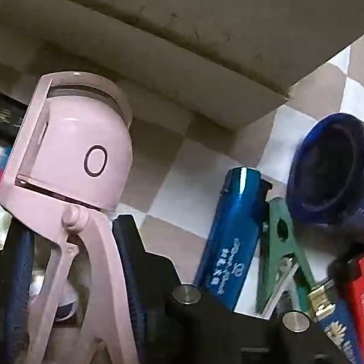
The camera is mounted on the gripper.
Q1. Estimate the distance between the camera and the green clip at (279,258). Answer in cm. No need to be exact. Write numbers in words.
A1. seventeen centimetres

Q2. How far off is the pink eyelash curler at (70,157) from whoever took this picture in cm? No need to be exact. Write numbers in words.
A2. eleven centimetres

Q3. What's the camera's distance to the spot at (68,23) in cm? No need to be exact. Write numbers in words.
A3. thirteen centimetres

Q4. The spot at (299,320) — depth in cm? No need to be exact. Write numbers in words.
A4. eight centimetres

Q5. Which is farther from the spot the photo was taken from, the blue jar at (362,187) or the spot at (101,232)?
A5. the blue jar at (362,187)

